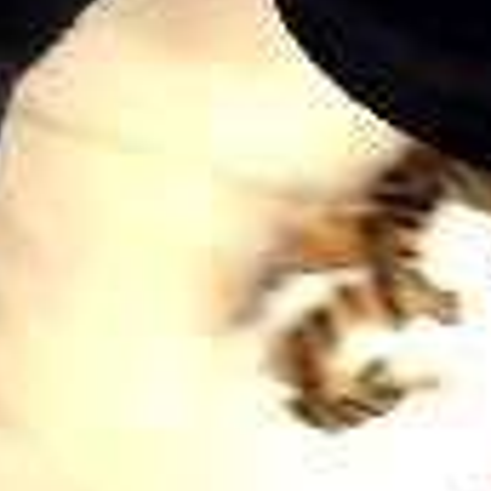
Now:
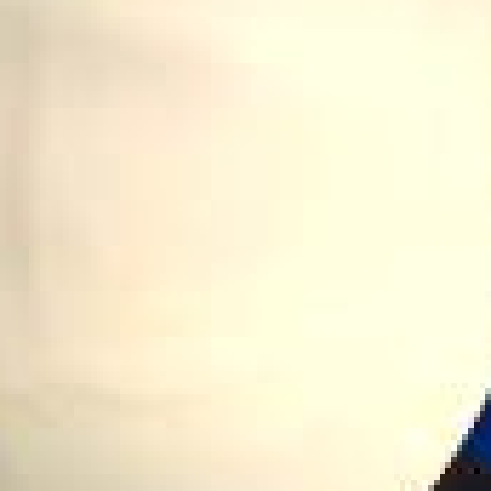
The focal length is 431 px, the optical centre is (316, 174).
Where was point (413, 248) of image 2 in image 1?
out of view
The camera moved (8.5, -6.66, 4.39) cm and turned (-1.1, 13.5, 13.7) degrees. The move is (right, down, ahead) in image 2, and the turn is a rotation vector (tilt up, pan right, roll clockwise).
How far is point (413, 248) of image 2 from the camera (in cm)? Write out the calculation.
In image 1: out of view, so can't triangulate
Estimated depth ≈ 29.1 cm
